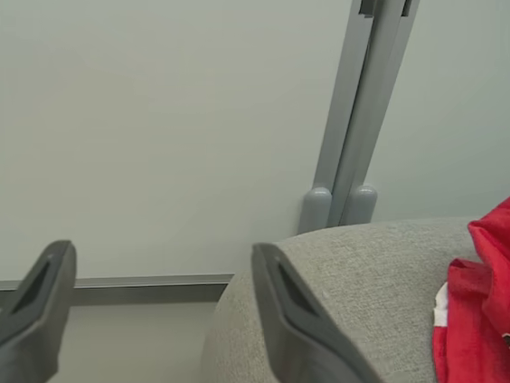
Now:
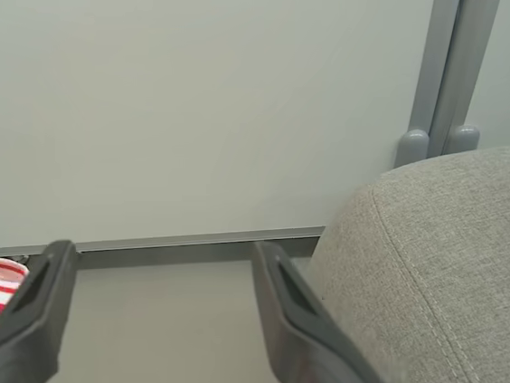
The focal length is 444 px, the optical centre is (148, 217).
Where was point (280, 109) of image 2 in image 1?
[192, 158]
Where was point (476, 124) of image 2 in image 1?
[374, 185]
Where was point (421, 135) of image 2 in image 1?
[325, 193]
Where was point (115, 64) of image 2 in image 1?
[23, 100]
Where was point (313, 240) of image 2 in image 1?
[220, 290]
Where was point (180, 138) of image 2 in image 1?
[91, 180]
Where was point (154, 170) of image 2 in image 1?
[63, 210]
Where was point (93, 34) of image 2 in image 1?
[0, 67]
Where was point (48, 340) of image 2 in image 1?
on the gripper
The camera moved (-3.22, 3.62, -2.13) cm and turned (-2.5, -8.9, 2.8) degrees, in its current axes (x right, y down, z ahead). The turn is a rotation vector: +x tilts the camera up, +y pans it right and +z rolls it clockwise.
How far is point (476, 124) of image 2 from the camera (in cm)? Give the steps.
Same point in image 1: (374, 185)
Lens distortion: too large to triangulate
Depth ≈ 58.8 cm
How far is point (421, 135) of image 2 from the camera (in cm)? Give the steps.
Same point in image 1: (325, 193)
Lens distortion: small
With the camera's turn undone = (325, 193) rotated by (2.5, 8.9, -2.8) degrees = (410, 160)
Disparity in y = 160 − 135 = 25 px
Pixels from centre = 160 − 217 = -57 px
Depth = (focal length × move down − pixels from centre × move ahead) / disparity = (444 × 3.62 − (-57) × (-2.13)) / 25 = (1607.28 − 121.41) / 25 = 1485.87 / 25 = 59.4 cm
